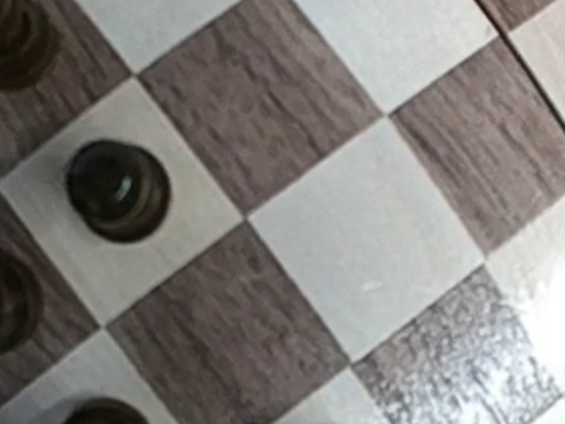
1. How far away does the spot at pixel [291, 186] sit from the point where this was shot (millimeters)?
Its depth is about 114 millimeters.
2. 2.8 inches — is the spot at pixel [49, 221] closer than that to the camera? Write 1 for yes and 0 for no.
0
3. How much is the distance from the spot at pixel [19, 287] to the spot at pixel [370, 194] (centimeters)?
Looks like 5.9 centimeters.
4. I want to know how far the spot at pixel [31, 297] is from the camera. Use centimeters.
I'd estimate 10.2 centimeters.
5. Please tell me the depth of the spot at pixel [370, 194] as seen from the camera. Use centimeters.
It's about 11.5 centimeters away.
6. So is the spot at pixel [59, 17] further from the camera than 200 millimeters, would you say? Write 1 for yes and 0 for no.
0
